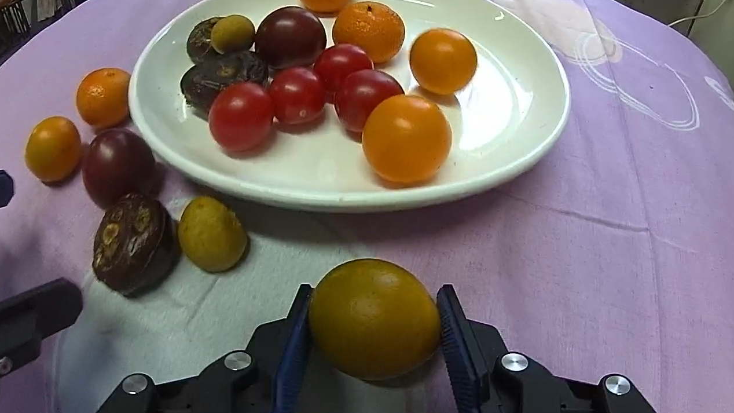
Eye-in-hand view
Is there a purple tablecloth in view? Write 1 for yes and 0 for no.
1
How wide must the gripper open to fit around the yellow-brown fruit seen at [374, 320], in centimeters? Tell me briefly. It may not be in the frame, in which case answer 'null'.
Just about 3.6 centimetres.
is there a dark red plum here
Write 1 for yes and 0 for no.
1
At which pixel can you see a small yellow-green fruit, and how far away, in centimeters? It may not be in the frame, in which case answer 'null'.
[212, 234], 11.9 centimetres
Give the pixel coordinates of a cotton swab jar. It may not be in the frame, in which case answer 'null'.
null
